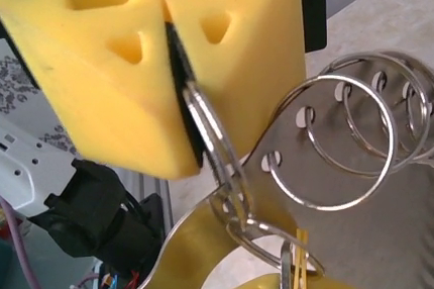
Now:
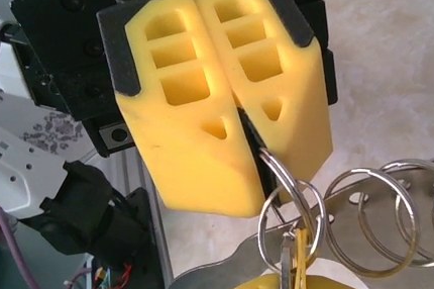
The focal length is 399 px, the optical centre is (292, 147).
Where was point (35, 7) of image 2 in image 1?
moved
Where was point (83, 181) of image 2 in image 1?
[92, 179]
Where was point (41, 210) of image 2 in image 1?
[46, 207]
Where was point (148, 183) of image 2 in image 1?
[163, 189]
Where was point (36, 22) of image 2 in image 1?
moved
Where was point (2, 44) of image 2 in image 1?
hidden
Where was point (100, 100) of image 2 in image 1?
moved
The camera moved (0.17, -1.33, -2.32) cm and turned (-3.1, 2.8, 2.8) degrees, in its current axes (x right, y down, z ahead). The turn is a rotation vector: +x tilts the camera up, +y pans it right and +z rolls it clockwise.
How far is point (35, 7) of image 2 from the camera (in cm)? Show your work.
In image 1: it moved, so can't triangulate
Estimated depth ≈ 11.6 cm
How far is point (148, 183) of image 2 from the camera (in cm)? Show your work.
In image 1: (163, 189)
Lens distortion: small
Corrected for the turn = (163, 189) rotated by (3.1, -2.8, -2.8) degrees = (143, 175)
Disparity in y = 175 − 183 = -8 px, too small to triangulate
Estimated depth ≈ 60.7 cm
